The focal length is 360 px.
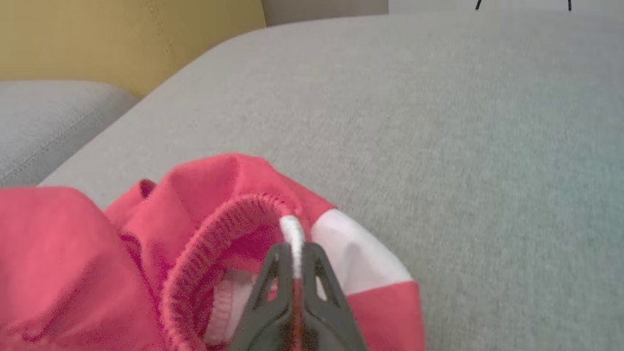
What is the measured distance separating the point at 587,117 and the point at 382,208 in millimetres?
153

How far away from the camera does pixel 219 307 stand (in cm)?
11.7

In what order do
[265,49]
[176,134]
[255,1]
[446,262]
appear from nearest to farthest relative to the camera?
[446,262], [176,134], [265,49], [255,1]

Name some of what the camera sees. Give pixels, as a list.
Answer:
- garment [43, 277]

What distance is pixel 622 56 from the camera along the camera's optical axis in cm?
29.4

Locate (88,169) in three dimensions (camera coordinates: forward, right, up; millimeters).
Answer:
(280, -176, 5)

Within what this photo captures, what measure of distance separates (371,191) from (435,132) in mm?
68

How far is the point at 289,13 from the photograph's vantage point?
0.790 metres

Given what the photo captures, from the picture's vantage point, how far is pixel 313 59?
0.363 meters

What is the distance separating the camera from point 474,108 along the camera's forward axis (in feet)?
0.835

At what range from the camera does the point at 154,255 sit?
123 millimetres

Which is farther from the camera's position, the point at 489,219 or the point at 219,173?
the point at 489,219

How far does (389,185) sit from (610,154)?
0.410 ft

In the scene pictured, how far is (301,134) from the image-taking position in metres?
0.256

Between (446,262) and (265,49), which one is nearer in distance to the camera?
(446,262)

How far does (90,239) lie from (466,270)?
5.92 inches

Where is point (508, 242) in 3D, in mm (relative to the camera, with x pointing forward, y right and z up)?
(167, 90, -31)

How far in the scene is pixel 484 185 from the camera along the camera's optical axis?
0.196 m
